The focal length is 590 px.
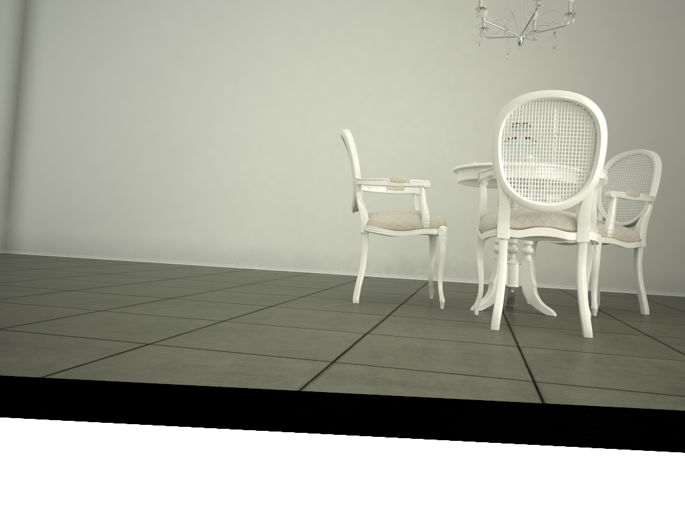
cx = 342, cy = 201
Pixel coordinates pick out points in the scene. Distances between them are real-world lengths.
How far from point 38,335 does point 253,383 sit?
930mm

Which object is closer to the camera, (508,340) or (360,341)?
(360,341)

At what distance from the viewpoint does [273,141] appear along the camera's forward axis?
6.31m

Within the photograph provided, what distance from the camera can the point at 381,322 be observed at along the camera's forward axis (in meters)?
2.69

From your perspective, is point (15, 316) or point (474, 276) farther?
point (474, 276)

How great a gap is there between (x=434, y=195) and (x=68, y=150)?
4.24 m

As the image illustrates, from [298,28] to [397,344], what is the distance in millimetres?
4867

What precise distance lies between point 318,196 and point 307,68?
1373 millimetres

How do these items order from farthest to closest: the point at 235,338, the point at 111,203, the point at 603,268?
the point at 111,203, the point at 603,268, the point at 235,338

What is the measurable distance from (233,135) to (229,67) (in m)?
0.76

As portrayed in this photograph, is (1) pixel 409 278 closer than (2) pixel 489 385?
No

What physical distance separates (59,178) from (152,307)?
474 cm

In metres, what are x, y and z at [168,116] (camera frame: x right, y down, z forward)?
(-1.95, -0.94, 6.60)

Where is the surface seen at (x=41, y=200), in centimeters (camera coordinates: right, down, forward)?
(-351, -1, 688)

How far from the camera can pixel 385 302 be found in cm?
355

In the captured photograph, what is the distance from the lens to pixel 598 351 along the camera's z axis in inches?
87.7

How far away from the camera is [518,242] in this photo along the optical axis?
5.70 metres

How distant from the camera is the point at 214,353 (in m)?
1.83

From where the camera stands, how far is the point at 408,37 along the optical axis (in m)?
6.08

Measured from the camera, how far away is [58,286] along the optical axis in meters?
3.53

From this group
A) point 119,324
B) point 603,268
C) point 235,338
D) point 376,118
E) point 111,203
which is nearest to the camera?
point 235,338

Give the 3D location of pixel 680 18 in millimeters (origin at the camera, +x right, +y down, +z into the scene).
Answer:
(3166, -1710, 5530)

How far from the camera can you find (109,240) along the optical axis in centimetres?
665
